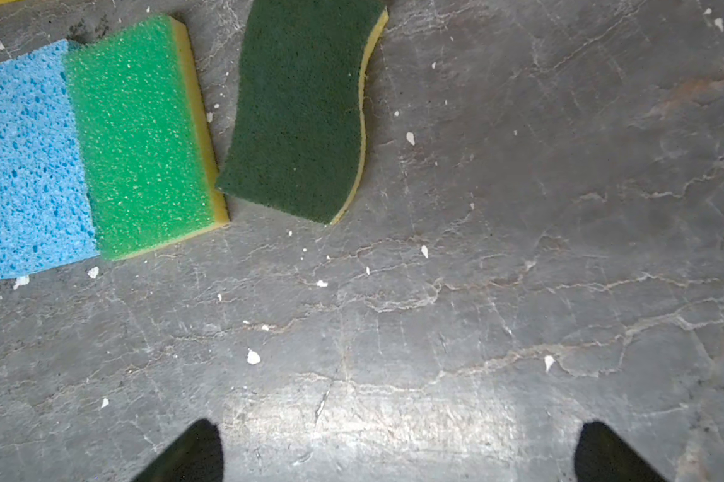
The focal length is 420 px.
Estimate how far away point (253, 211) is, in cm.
23.9
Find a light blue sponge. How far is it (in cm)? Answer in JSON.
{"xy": [25, 160], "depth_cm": 25.0}
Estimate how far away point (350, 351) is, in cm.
22.5
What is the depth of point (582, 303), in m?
0.208
